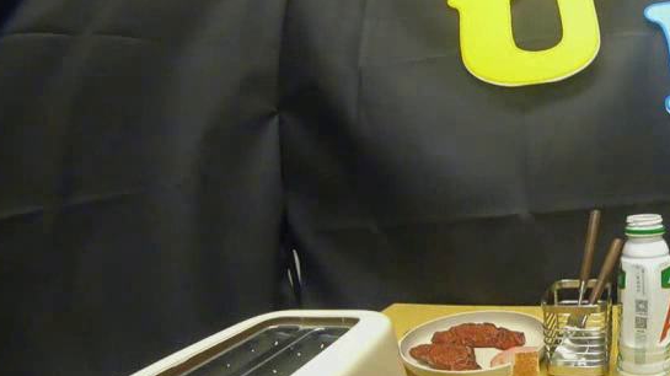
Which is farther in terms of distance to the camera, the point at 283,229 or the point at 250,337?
the point at 283,229

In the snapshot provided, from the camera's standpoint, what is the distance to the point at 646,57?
55.4 cm

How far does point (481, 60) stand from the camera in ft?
2.472

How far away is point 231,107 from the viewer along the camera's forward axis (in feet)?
3.144

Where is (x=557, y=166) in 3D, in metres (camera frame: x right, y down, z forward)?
(0.389, -0.054, 0.642)

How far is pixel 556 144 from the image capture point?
2.119ft

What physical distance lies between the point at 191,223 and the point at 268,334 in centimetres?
64.2

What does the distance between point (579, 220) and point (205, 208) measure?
2.552ft

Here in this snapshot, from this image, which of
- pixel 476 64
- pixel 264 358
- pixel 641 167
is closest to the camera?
pixel 264 358

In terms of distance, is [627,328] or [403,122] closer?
[627,328]

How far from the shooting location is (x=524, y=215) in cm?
67.3

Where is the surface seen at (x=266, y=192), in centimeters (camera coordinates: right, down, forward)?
(-17.5, 0.6, 100.7)

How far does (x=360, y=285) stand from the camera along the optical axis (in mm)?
898

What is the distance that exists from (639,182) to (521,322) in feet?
1.181

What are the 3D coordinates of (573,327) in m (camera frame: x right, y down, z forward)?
(0.247, 0.171, 0.348)

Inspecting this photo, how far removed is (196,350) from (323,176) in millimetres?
724

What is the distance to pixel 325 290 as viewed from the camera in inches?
38.12

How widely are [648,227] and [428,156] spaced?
53.5cm

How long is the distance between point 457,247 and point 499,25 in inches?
21.26

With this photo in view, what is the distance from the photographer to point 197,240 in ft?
2.828

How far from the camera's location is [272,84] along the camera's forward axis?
1.045m

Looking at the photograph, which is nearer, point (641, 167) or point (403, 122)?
point (641, 167)

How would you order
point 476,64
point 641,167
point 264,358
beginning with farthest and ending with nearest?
point 476,64 → point 641,167 → point 264,358
